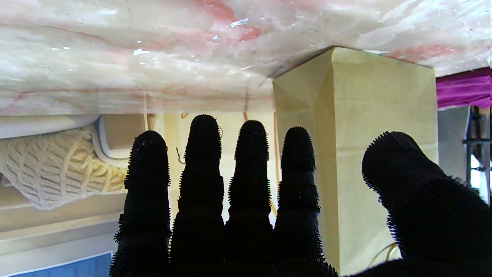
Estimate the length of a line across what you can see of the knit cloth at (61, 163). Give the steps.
Real size ≈ 15.8 cm
Endpoints: (56, 131), (68, 202)
Size in the image = √((68 − 56)² + (202 − 131)²) = 72 px
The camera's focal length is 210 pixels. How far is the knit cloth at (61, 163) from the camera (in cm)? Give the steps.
Distance from the camera = focal length × real size / size in the image = 210 × 15.8 / 72 = 46.1 cm
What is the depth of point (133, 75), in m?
0.25
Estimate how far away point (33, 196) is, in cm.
40.4
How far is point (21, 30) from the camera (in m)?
0.15
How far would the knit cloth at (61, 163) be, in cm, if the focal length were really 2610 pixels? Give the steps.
Distance from the camera = focal length × real size / size in the image = 2610 × 15.8 / 72 = 572.8 cm
